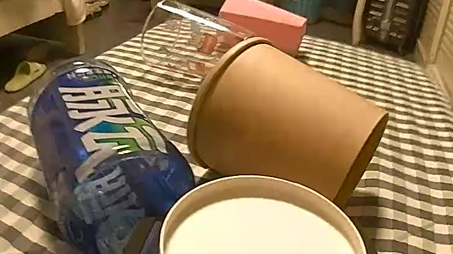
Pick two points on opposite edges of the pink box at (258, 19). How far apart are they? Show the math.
Real span ≈ 9.9 cm
Edges: (223, 5), (302, 38)
Span in pixels = √((302 - 223)² + (38 - 5)²) = 86 px
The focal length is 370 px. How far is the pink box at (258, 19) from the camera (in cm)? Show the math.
Distance = focal length · real span / span in pixels = 370 · 9.9 / 86 = 42.6 cm
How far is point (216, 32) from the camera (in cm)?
32.3
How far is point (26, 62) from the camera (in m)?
1.370
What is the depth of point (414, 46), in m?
2.243
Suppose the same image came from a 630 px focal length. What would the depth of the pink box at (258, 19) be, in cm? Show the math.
Distance = focal length · real span / span in pixels = 630 · 9.9 / 86 = 72.5 cm
